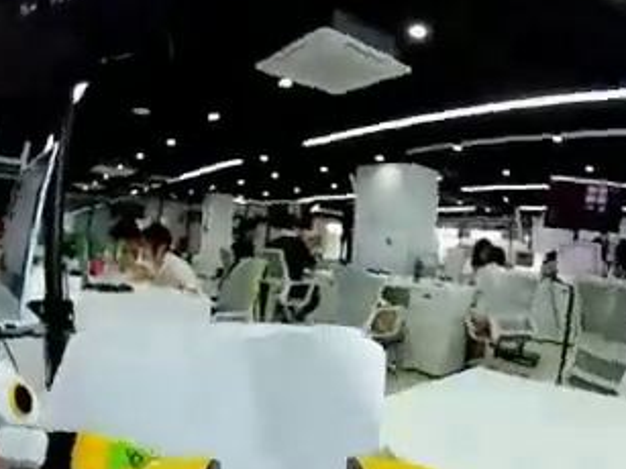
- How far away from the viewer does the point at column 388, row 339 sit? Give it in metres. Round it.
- 3.5 m.
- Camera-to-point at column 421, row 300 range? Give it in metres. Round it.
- 3.5 m.
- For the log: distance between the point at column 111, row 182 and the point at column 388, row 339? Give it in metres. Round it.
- 4.3 m.
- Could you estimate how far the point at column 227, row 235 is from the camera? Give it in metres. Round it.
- 5.6 m.
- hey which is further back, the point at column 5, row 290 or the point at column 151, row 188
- The point at column 151, row 188.
